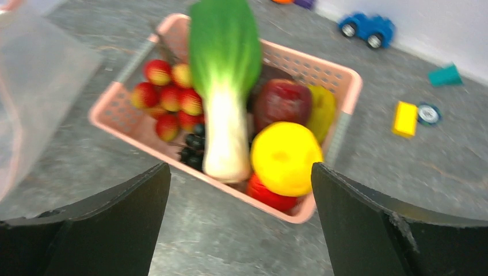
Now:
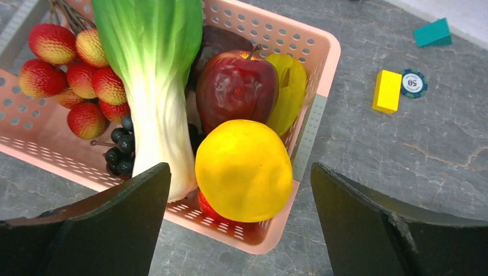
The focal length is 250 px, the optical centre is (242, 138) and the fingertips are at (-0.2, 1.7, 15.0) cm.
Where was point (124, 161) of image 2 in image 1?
[193, 156]
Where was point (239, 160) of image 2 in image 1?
[284, 146]
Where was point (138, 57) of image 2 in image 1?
[217, 80]
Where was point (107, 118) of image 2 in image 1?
[181, 126]
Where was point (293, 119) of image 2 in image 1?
[323, 133]
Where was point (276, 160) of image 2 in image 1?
[311, 148]
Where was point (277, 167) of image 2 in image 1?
[311, 152]
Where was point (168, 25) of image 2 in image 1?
[238, 60]
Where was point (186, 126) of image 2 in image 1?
[246, 129]
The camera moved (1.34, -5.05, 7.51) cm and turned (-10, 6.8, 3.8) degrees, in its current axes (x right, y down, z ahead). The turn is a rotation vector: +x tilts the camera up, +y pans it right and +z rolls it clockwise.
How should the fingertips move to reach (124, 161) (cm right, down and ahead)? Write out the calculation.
In image 1: (193, 156)
Lens distortion: small
Without the rotation = (193, 156) rotated by (10, -6.8, -3.8) degrees = (161, 116)
Shift in y = 116 − 161 = -45 px
Pixels from centre = 116 − 138 = -22 px
Depth = (focal length × move down − pixels from centre × move ahead) / shift = (250 × (-5.05) − (-22) × 7.51) / (-45) = (-1262.5 − (-165.22)) / (-45) = -1097.28 / (-45) = 24.4 cm
Right of the camera = (x − centre x) × depth / focal length = (124 − 242) × 24.4 / 250 = -11.5 cm
Down from the camera = (y − centre y) × depth / focal length = (161 − 138) × 24.4 / 250 = 2.2 cm
From the fingertips = (right, down, depth) − fingertips = (-11.5, 2.2, 24.4) − (-0.2, 1.7, 15.0) = (-11.3, 0.5, 9.4) cm
Between the fingers? no
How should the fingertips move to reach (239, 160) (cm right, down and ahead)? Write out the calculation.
In image 1: (284, 146)
Lens distortion: small
Without the rotation = (284, 146) rotated by (10, -6.8, -3.8) degrees = (253, 100)
Shift in y = 100 − 160 = -60 px
Pixels from centre = 100 − 138 = -38 px
Depth = (focal length × move down − pixels from centre × move ahead) / shift = (250 × (-5.05) − (-38) × 7.51) / (-60) = (-1262.5 − (-285.38)) / (-60) = -977.12 / (-60) = 16.3 cm
Right of the camera = (x − centre x) × depth / focal length = (239 − 242) × 16.3 / 250 = -0.2 cm
Down from the camera = (y − centre y) × depth / focal length = (160 − 138) × 16.3 / 250 = 1.4 cm
From the fingertips = (right, down, depth) − fingertips = (-0.2, 1.4, 16.3) − (-0.2, 1.7, 15.0) = (0.0, -0.3, 1.3) cm
Between the fingers? maybe
